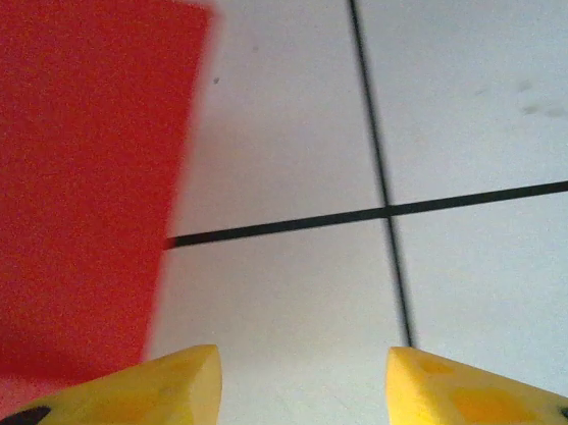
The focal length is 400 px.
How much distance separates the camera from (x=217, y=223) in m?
0.14

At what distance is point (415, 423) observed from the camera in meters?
0.07

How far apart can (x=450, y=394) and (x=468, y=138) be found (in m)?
0.11

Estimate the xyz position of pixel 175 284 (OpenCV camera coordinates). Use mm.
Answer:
(-38, 25, 142)

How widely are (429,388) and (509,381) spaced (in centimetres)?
1.5

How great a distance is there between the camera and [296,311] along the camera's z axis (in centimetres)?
14.2

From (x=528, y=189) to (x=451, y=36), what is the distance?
0.219ft

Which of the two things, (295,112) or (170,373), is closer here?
(170,373)

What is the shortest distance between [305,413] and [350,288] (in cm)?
4.6

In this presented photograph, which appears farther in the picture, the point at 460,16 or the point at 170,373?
the point at 460,16

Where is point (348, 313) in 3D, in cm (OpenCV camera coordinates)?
(2.3, 3.6, 14.3)

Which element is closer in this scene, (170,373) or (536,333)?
(170,373)

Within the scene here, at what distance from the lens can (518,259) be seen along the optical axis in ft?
0.48

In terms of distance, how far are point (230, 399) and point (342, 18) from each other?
0.478 ft

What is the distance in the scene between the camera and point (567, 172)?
152 millimetres

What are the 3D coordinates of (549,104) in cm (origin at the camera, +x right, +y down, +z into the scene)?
(10.5, -4.3, 15.5)

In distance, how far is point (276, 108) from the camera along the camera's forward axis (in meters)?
0.15

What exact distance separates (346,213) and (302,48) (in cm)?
6.5

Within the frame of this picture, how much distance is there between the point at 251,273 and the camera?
0.470 feet

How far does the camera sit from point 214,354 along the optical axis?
88mm

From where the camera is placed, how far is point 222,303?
142 millimetres
